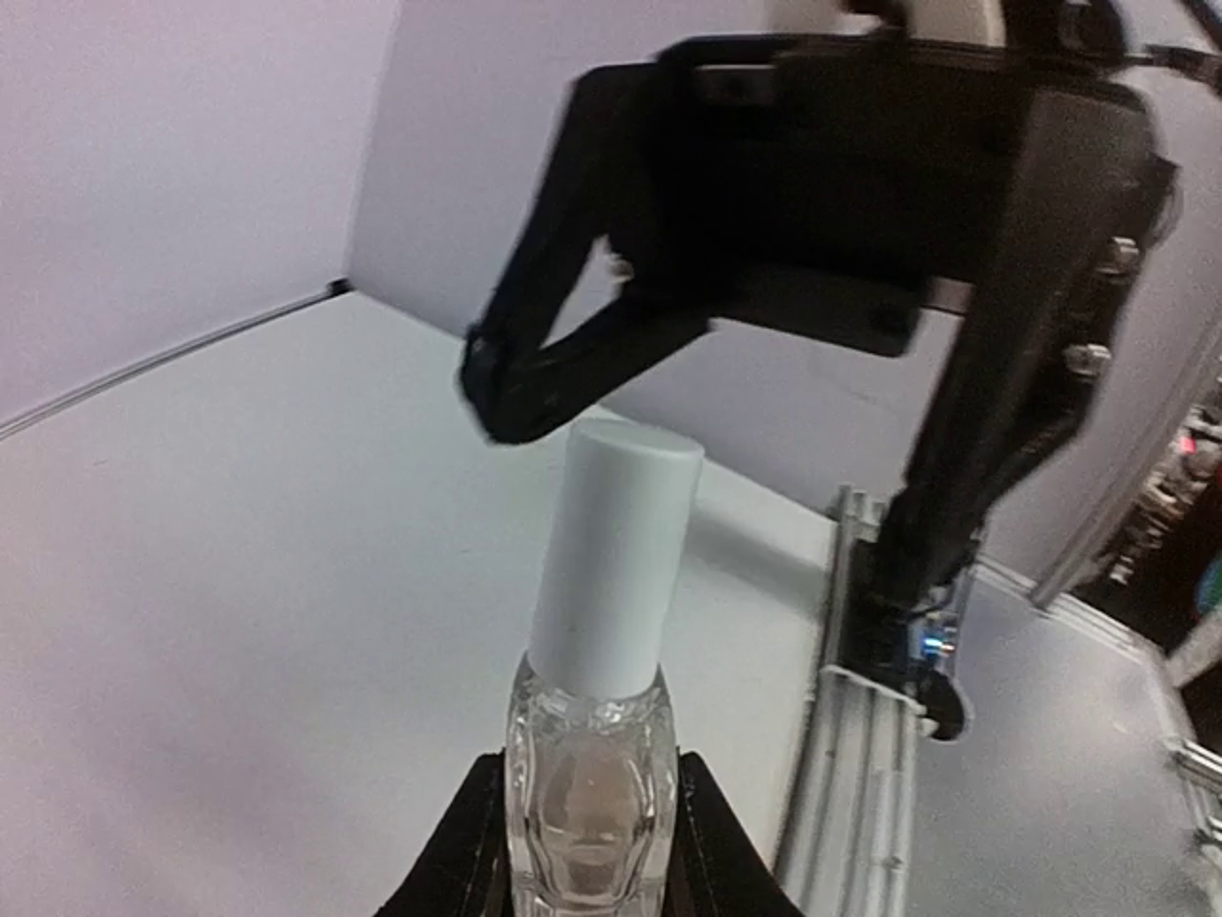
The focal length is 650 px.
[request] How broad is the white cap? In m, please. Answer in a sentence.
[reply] Width-wise, the white cap comes in at 0.015 m.
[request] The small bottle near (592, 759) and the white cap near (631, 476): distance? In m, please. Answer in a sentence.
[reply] The straight-line distance between the small bottle near (592, 759) and the white cap near (631, 476) is 0.036 m.
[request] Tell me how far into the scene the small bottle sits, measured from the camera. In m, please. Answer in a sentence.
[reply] The range from the camera to the small bottle is 0.074 m.
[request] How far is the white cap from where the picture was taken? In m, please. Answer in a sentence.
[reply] The white cap has a depth from the camera of 0.068 m.
